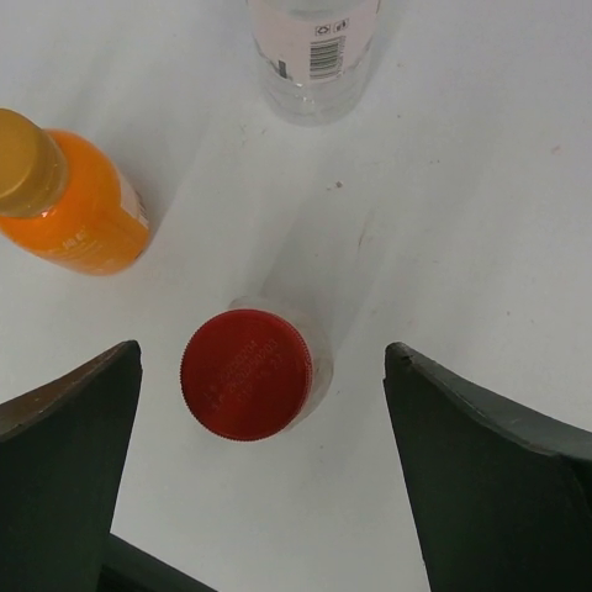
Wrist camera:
Query: Suppose something hits the label @ (306, 52) on the side opposite the bottle @ (49, 190). Does the label @ (306, 52) move left or right in the image?
Result: Left.
Query: If a function returns true when its first argument is farther from the camera, does `check(the label @ (306, 52), the red cap @ (247, 373))` return true?
Result: Yes.
Query: Camera's-eye view: which sideways move, left or right, would carry the gripper clear of the bottle @ (49, 190)?
Result: Right.
Query: Suppose a depth sensor read the label @ (306, 52) as exactly as far away as the red cap @ (247, 373), and the reading for the red cap @ (247, 373) was accurate. Was the reading for the label @ (306, 52) too low or too high?
Result: Too low.
